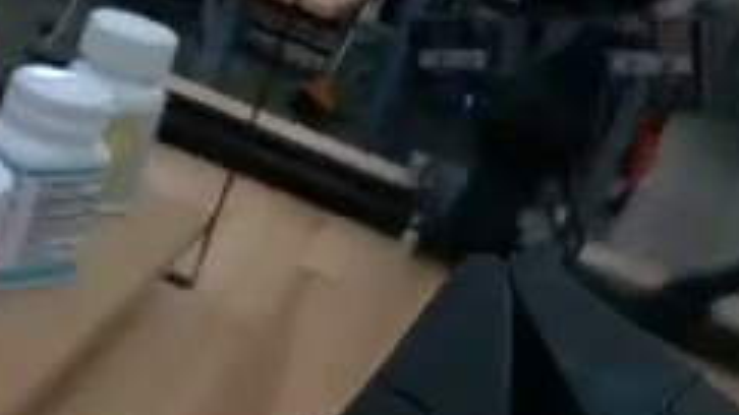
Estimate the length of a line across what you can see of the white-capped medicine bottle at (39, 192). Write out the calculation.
Actual span ≈ 8.9 cm
Edges: (31, 285), (50, 69)
Span in the image = √((50 − 31)² + (285 − 69)²) = 217 px
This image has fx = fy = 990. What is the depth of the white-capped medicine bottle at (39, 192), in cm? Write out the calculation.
Depth = focal length × actual span / span in the image = 990 × 8.9 / 217 = 40.6 cm
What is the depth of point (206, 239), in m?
0.569
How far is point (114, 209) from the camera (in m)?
0.493
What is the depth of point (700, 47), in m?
0.577
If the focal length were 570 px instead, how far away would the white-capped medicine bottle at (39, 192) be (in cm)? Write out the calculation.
Depth = focal length × actual span / span in the image = 570 × 8.9 / 217 = 23.4 cm
